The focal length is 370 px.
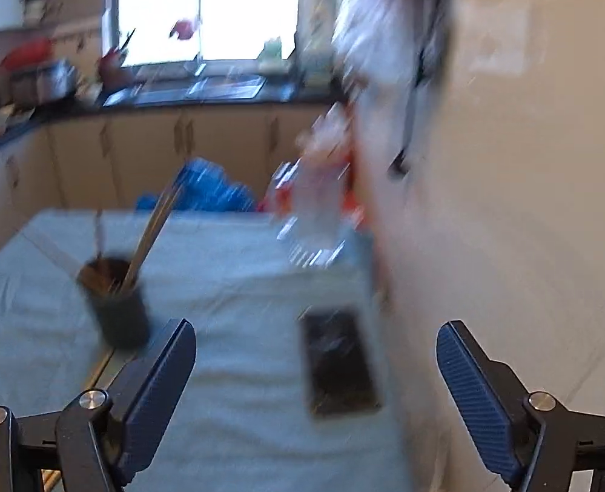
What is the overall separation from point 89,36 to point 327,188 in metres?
2.047

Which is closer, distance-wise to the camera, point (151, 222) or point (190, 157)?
point (151, 222)

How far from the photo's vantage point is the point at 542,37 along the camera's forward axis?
276 millimetres

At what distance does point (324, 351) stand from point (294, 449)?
137 mm

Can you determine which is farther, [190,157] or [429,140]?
[190,157]

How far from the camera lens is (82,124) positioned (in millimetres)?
1444

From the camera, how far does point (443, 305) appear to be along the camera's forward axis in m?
0.578

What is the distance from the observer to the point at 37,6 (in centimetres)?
140.6

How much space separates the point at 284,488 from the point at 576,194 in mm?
379

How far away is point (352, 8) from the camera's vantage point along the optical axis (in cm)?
61.5

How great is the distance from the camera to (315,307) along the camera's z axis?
1.702 ft

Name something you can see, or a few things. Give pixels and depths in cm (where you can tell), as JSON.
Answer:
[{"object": "holder", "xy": [118, 302], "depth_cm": 38.1}, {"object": "dark flat phone-like slab", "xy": [339, 366], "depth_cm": 42.5}, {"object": "clear bottle", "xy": [317, 208]}, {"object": "blue bag", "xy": [211, 184], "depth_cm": 103.3}, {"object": "white wall", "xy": [595, 168], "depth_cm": 23.5}]

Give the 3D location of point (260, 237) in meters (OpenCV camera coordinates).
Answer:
(-0.076, -0.015, 0.669)

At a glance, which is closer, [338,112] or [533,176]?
[533,176]

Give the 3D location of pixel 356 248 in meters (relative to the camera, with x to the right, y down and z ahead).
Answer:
(0.095, 0.005, 0.654)

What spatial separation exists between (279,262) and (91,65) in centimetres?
198.6

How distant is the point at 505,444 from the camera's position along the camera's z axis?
0.209 ft

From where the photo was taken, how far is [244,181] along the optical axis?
1629mm
